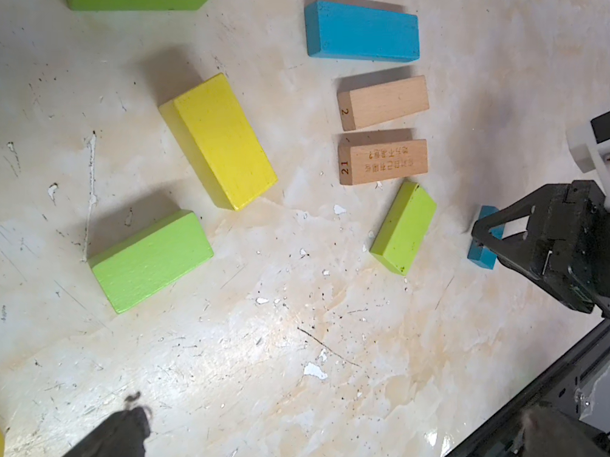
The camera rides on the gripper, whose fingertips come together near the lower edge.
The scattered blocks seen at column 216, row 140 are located 143 mm from the end effector's fingertips.
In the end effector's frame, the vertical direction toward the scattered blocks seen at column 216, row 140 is up.
